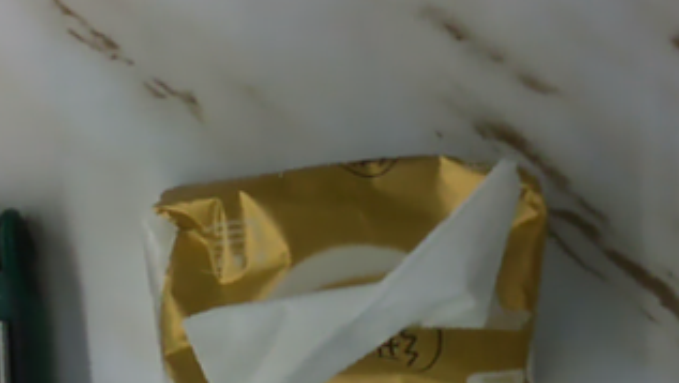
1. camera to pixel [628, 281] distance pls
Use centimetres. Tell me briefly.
It's 37.7 cm away.
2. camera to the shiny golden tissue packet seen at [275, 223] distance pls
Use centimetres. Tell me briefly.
It's 32.2 cm away.
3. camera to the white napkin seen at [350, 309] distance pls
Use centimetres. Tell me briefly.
It's 29.0 cm away.
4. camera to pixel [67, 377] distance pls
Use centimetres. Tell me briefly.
It's 36.8 cm away.
